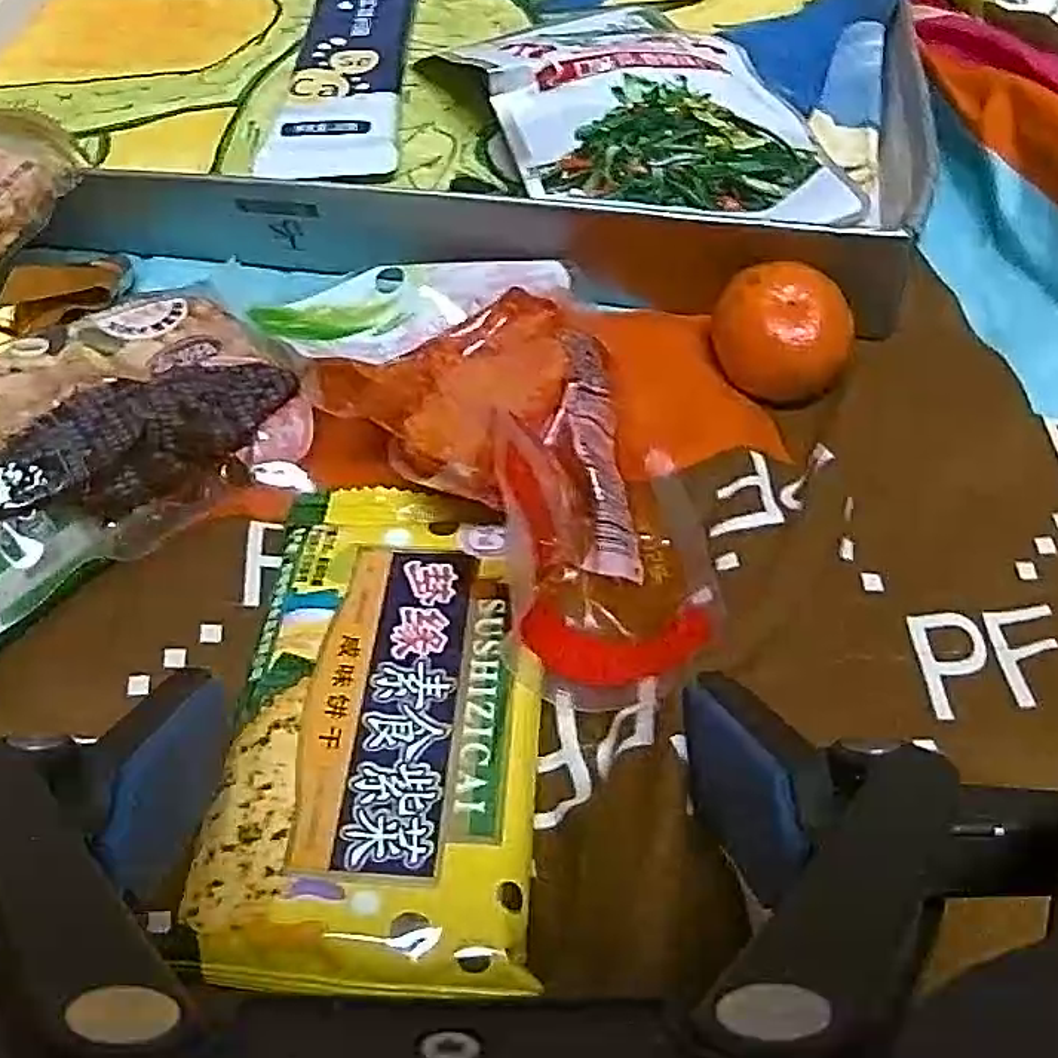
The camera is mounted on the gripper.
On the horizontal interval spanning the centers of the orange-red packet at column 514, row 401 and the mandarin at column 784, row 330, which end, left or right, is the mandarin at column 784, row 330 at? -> right
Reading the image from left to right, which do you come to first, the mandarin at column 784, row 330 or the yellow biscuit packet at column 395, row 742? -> the yellow biscuit packet
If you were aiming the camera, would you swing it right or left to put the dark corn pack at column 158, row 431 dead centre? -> left
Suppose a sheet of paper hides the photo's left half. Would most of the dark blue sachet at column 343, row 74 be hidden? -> yes
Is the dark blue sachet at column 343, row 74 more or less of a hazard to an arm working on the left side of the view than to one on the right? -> more
